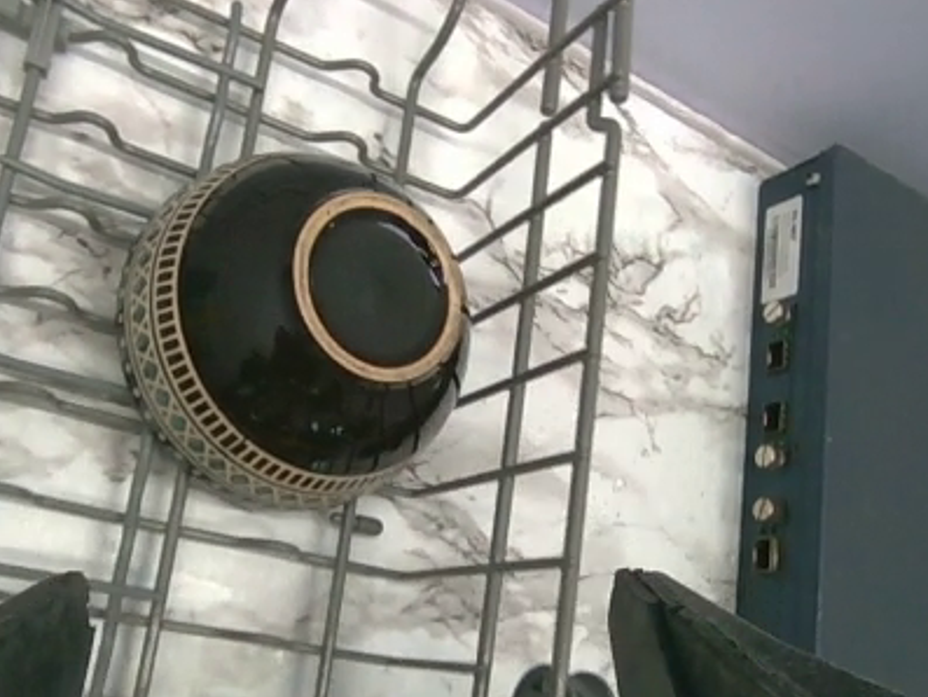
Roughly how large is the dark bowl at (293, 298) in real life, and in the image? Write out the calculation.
Physical span: about 10.2 cm
Opposite edges: (170, 202), (418, 450)
Span in the image = sqrt((418 - 170)^2 + (450 - 202)^2) = 351 px
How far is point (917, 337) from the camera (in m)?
0.427
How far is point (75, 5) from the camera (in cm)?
28.5
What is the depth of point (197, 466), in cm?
27.3
